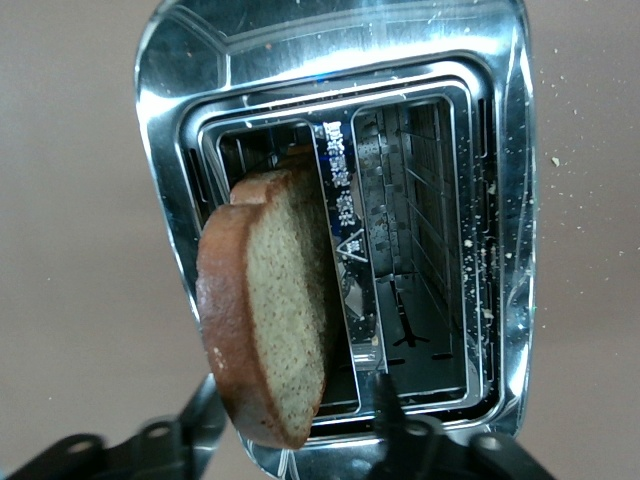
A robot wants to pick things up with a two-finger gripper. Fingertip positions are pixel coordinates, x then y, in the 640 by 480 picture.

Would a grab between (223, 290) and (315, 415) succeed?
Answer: No

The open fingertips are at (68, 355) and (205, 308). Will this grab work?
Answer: No

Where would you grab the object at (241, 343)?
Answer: [[188, 339], [340, 292]]

